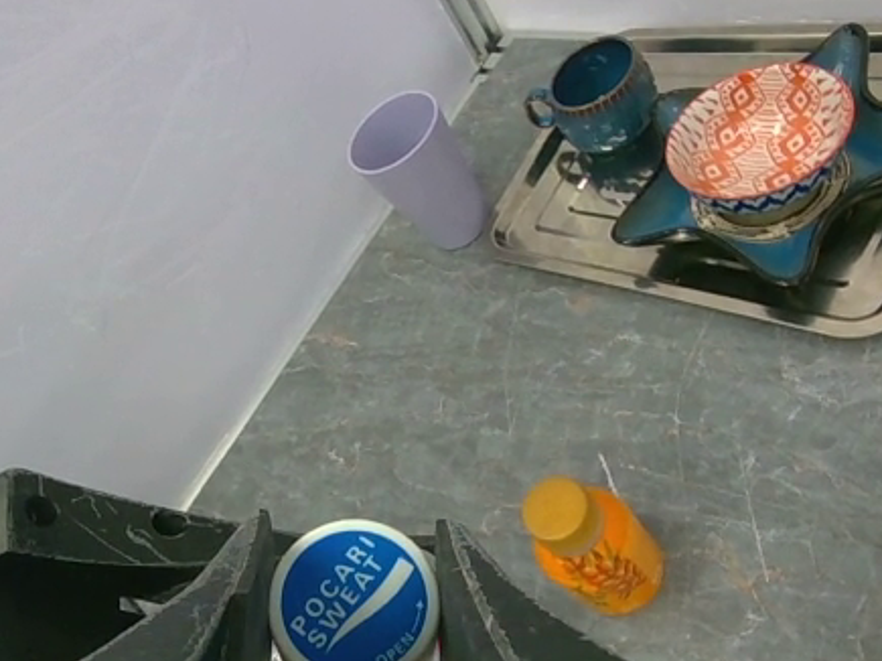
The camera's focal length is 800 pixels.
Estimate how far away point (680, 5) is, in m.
0.70
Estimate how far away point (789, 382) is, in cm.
51.7
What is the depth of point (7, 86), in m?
0.61
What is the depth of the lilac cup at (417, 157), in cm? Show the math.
Physical size: about 14.2 cm
Edges: (372, 112), (485, 226)
Size in the image = sqrt((485 - 372)^2 + (226 - 112)^2) = 161 px
Distance from the camera = focal length * physical size / size in the image = 800 * 14.2 / 161 = 70.6 cm
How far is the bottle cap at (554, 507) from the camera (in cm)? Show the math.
Physical size: about 4.4 cm
Edges: (534, 487), (591, 544)
Size in the image = sqrt((591 - 534)^2 + (544 - 487)^2) = 81 px
Distance from the camera = focal length * physical size / size in the image = 800 * 4.4 / 81 = 43.5 cm
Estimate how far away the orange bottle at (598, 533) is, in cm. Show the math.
Physical size: about 5.9 cm
Edges: (565, 585), (620, 500)
Size in the image = sqrt((620 - 565)^2 + (585 - 500)^2) = 101 px
Distance from the camera = focal length * physical size / size in the image = 800 * 5.9 / 101 = 46.7 cm
